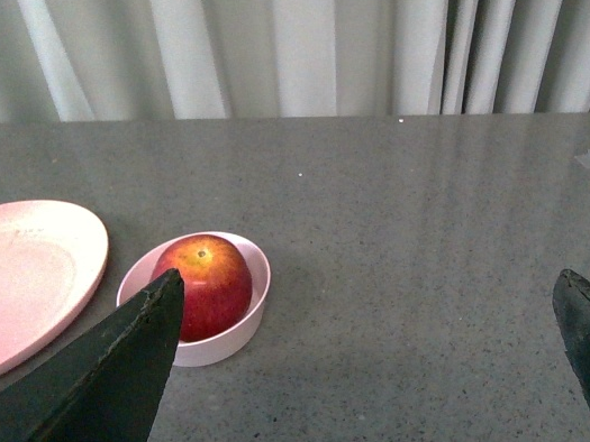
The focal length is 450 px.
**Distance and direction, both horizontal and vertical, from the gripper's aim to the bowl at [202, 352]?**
left: 4.1 in; down: 8.0 in

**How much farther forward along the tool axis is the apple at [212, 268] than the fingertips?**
7.1 in

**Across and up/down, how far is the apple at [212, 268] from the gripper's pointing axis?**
left: 3.8 in; down: 6.1 in

